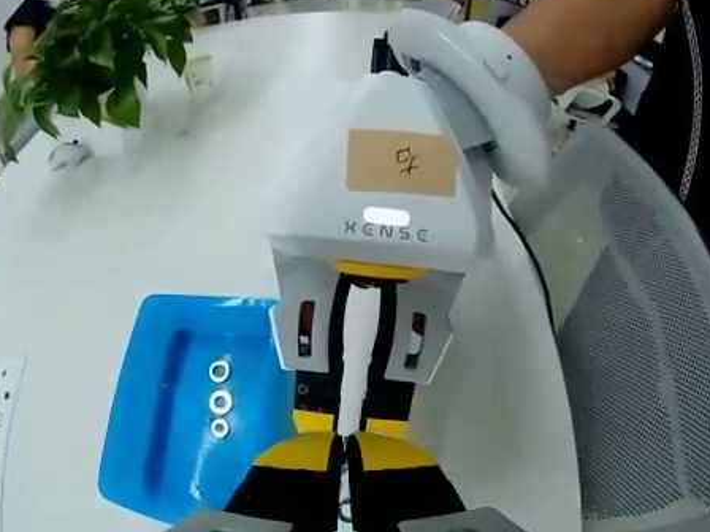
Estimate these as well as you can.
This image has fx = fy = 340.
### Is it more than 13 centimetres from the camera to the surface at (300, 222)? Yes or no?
no

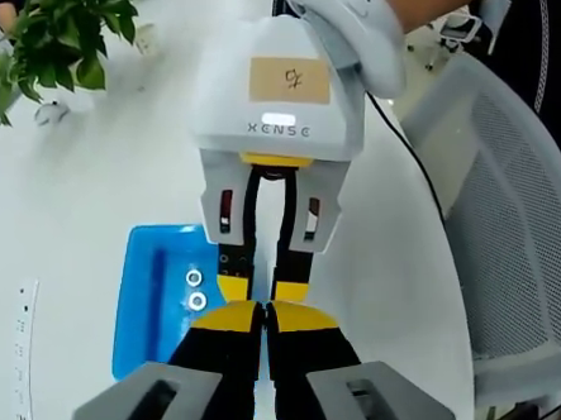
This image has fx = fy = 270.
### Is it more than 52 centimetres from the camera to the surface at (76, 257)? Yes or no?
no

